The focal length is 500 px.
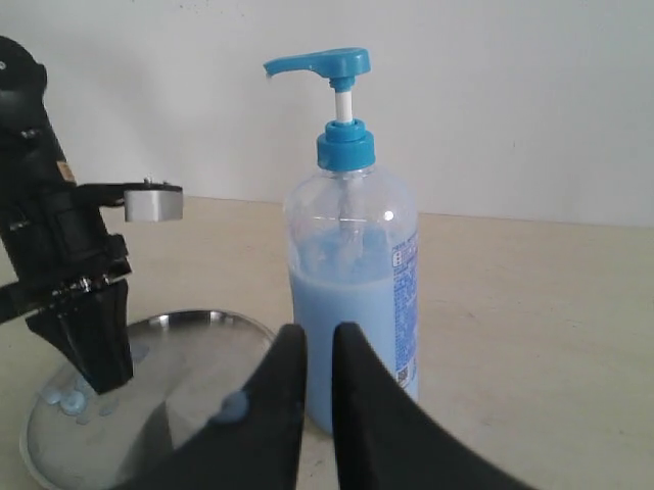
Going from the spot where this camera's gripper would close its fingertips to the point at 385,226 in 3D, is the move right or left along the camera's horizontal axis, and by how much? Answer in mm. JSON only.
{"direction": "right", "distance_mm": 36}

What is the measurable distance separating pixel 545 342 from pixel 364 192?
0.248m

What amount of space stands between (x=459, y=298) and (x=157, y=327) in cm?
29.5

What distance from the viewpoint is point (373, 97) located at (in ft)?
2.055

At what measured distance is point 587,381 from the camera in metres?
0.391

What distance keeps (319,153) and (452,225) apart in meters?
0.393

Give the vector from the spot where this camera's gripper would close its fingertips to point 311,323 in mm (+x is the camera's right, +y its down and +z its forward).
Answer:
(-9, 30, 201)

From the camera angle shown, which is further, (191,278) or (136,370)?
(191,278)

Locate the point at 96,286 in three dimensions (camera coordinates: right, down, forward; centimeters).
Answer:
(-14.6, 3.8, 32.3)

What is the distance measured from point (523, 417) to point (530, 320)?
121mm

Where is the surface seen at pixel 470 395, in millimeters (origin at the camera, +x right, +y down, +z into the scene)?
(110, 129, 386)

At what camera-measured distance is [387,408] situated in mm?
81

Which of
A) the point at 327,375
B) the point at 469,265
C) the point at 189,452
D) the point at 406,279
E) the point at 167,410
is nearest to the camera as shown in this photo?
the point at 189,452

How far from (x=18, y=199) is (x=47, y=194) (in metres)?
0.018

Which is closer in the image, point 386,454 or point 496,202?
point 386,454

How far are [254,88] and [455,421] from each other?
48.4 cm

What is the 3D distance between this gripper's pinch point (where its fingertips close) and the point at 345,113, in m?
0.193

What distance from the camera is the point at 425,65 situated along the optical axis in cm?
58.8

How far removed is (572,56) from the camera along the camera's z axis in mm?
536

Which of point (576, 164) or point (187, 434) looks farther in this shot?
point (576, 164)

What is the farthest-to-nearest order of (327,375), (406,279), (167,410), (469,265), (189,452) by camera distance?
(469,265) > (167,410) > (406,279) > (327,375) > (189,452)

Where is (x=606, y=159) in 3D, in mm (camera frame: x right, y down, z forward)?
(318, -76, 576)

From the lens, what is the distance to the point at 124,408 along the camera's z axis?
1.313ft

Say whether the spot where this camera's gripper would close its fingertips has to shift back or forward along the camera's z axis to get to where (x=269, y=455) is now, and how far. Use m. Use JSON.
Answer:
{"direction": "back", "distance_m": 0.054}

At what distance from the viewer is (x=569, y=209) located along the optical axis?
61.8cm

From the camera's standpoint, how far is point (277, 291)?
0.540 metres

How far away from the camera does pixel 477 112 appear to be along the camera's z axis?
596 mm
